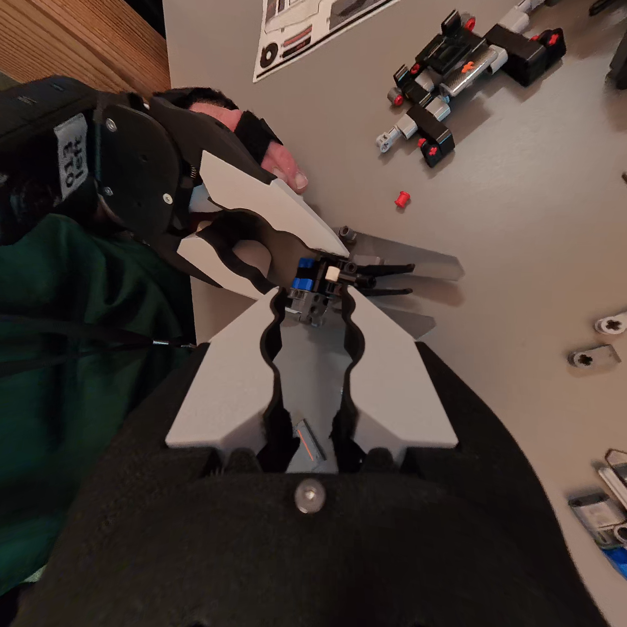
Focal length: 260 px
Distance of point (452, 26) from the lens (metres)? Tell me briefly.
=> The photo places point (452, 26) at a depth of 0.155 metres.
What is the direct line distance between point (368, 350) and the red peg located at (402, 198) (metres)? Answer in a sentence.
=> Between point (368, 350) and the red peg located at (402, 198), the distance is 0.125 metres.
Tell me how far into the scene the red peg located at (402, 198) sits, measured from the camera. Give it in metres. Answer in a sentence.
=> The red peg located at (402, 198) lies at roughly 0.170 metres from the camera.
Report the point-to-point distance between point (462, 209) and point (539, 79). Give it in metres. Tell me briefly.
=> The estimated distance from point (539, 79) to point (462, 209) is 0.074 metres.
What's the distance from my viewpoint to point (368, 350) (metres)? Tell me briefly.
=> Point (368, 350) sits 0.089 metres from the camera.
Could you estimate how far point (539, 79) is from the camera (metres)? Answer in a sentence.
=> Relative to the camera, point (539, 79) sits at a depth of 0.142 metres.
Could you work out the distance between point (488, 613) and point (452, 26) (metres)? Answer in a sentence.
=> The direct distance between point (488, 613) and point (452, 26) works out to 0.249 metres.
